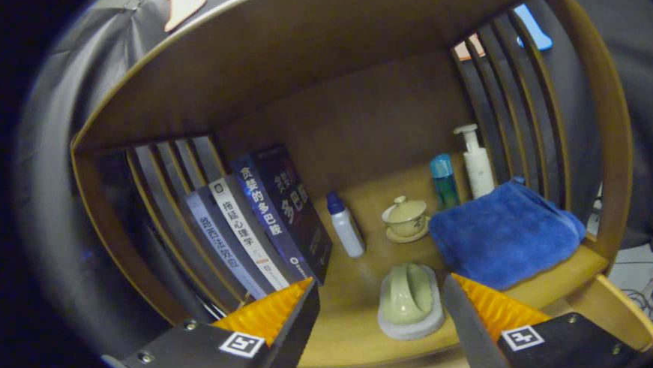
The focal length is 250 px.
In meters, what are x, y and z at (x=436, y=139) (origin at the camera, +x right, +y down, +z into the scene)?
(0.215, -0.104, 0.446)

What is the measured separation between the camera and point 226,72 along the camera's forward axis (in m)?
0.24

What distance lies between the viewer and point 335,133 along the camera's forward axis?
47.3 centimetres

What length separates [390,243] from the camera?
0.44 meters

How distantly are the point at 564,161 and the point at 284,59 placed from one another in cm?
37.6

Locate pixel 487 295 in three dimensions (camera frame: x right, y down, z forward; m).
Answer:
(0.080, 0.068, 0.095)

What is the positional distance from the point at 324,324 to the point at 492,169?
421mm

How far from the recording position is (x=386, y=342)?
220 millimetres

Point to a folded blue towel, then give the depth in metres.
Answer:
(505, 233), 0.239 metres

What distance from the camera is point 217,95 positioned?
29.9 cm

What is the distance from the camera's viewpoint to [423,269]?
0.952 feet

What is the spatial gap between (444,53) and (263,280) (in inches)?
23.72

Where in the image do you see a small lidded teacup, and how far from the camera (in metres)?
[407, 217], 0.387 metres

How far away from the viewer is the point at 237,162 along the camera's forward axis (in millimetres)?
340

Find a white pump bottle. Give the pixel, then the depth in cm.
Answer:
[476,161], 36.7 cm

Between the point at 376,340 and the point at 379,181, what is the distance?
342 millimetres

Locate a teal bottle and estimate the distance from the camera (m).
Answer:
[444,181], 0.378 m

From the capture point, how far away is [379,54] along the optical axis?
353 mm

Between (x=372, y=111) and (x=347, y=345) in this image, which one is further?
(x=372, y=111)

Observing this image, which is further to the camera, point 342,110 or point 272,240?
point 342,110

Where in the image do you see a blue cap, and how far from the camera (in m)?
[335, 204], 0.422 m

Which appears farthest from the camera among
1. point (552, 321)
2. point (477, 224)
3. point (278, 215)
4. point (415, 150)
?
point (415, 150)

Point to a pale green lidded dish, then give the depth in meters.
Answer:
(410,300), 0.216 meters
